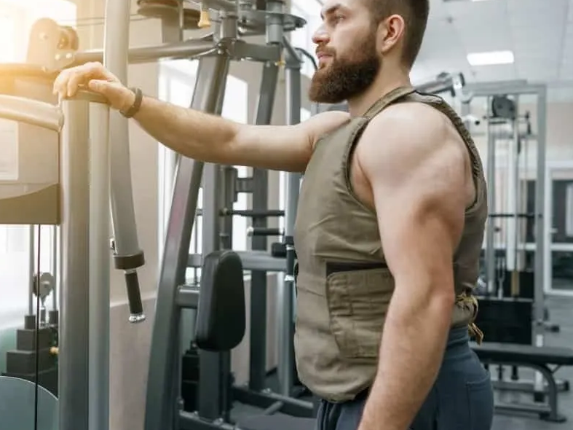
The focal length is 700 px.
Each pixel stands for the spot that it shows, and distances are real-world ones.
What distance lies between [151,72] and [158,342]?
141 centimetres

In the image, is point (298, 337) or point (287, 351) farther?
point (287, 351)

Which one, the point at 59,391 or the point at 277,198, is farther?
the point at 277,198

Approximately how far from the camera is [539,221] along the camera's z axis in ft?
14.2

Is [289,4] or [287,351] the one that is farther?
[289,4]

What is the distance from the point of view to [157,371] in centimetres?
231

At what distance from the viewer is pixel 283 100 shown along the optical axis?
4.91m

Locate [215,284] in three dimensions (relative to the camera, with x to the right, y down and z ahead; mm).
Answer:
(-195, 190, 1904)

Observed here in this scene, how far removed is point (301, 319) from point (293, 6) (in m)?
4.43

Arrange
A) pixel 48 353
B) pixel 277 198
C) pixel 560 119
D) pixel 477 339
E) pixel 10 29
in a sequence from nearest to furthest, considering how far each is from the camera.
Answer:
pixel 477 339 < pixel 48 353 < pixel 10 29 < pixel 277 198 < pixel 560 119

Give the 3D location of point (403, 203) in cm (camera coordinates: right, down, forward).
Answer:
(17, -2, 106)

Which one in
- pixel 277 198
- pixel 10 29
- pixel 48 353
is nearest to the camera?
pixel 48 353

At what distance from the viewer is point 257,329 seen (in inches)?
148

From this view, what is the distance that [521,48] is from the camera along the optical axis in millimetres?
7464

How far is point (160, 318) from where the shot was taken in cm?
238

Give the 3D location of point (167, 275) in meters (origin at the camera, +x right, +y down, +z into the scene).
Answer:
(-0.41, 0.21, 2.39)

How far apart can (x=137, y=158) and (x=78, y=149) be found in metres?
2.09

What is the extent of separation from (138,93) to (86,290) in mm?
394

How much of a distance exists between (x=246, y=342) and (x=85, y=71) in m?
3.44

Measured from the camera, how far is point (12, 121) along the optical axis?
105 cm

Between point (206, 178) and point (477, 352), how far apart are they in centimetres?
188

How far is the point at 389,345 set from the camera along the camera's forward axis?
3.46 feet

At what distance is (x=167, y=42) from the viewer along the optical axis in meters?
2.40
